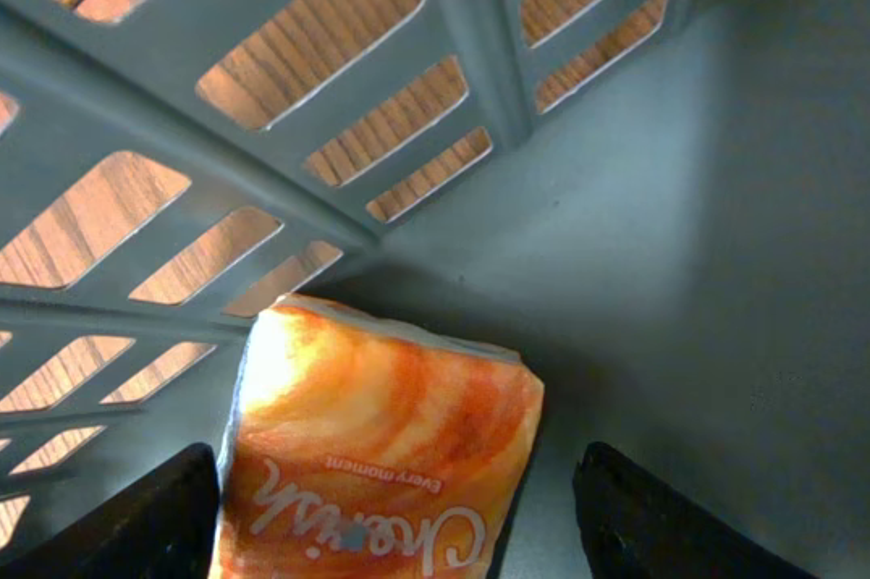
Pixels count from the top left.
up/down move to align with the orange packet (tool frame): 1.4 centimetres up
